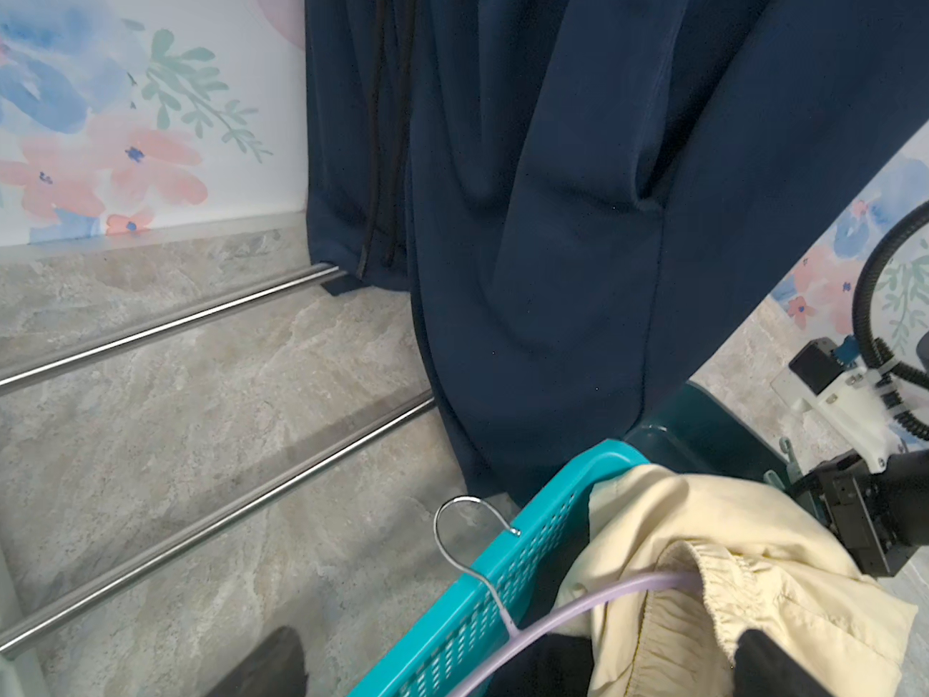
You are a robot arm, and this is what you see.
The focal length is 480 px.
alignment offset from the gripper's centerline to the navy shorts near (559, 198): Right 0.015 metres, up 0.055 metres
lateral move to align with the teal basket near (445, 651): Left 0.045 metres
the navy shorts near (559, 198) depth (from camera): 0.229 metres
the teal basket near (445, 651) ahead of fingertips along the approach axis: 0.110 metres
